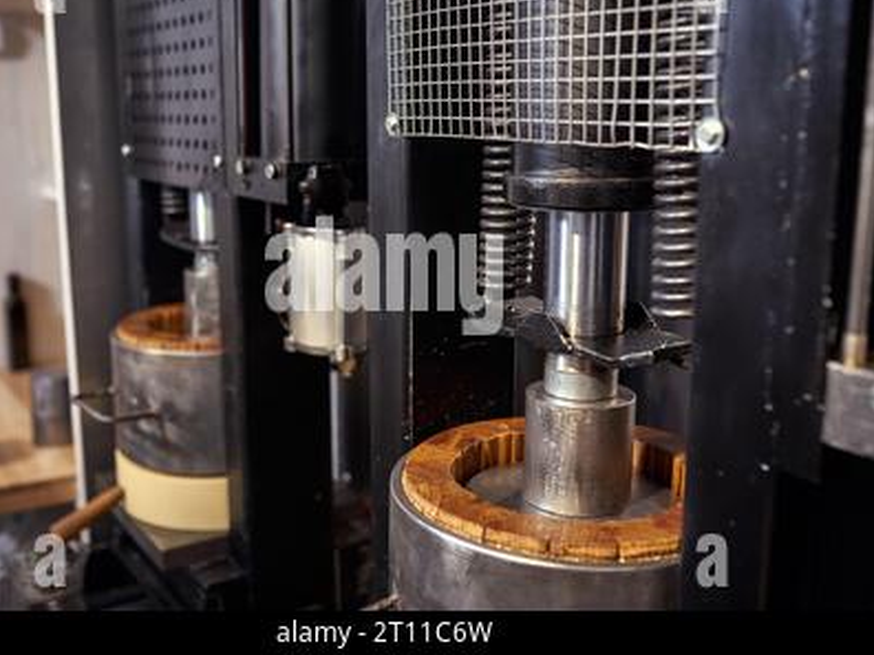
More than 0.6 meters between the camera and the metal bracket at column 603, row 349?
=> yes
